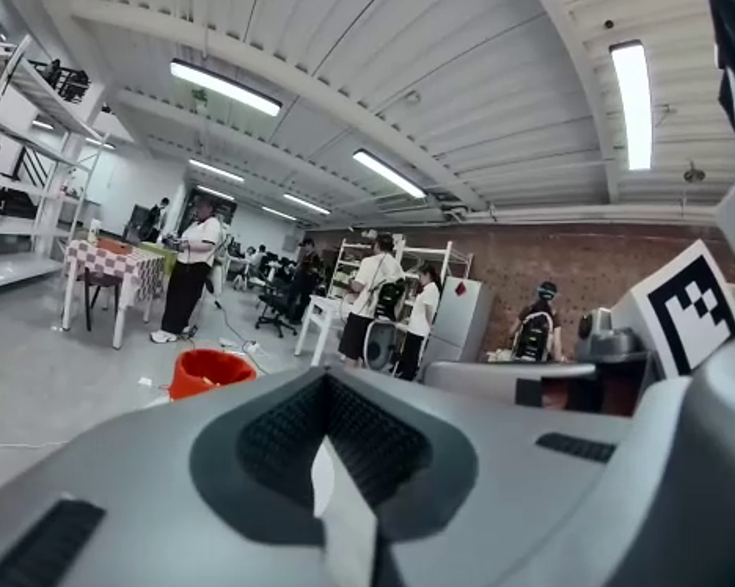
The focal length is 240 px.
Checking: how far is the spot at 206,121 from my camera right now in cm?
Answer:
Around 240 centimetres.
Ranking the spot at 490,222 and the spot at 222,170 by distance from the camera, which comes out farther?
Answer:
The spot at 222,170.
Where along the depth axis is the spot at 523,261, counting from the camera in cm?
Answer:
Around 296 centimetres.
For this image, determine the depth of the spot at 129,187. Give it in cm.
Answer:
Around 309 centimetres.
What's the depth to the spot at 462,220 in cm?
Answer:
Around 352 centimetres.
